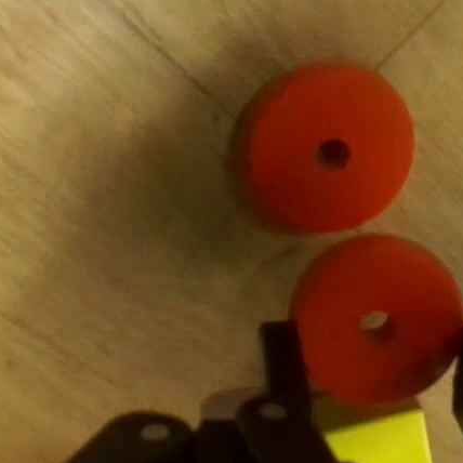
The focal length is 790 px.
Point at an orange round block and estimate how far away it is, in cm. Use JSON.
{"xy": [370, 273], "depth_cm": 16.0}
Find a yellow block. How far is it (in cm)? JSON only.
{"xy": [393, 462], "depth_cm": 19.9}
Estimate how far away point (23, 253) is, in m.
0.183
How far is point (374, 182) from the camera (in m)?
0.157
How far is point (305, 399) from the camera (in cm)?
13.3
